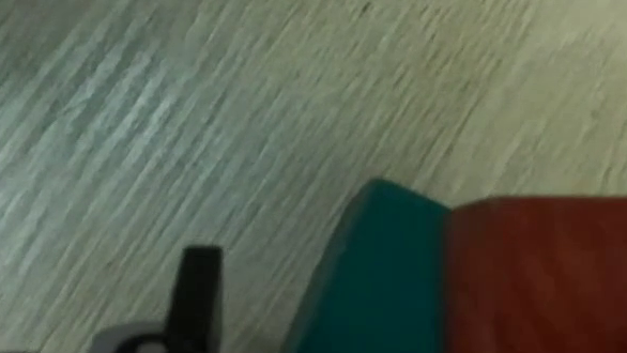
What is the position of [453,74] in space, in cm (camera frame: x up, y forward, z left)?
(3.2, 25.0, -4.3)

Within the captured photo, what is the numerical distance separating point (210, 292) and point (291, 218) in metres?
0.104

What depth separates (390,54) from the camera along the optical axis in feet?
0.818

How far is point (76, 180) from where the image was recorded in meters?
0.235

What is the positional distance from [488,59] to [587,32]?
0.033 m

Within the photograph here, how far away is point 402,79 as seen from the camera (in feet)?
0.814

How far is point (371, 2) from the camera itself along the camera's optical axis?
0.825 ft

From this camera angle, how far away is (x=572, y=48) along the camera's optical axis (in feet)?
0.836

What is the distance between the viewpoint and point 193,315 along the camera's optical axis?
0.419 feet

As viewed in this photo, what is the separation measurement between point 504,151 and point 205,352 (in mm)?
148

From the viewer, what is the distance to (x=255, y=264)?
0.235 m

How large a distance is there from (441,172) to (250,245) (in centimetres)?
6.3

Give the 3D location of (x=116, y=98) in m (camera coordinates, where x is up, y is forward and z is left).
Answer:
(0.024, 0.239, 0.061)

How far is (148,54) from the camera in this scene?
24.3cm

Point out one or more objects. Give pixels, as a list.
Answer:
- orange block (590, 313)
- green block (382, 319)
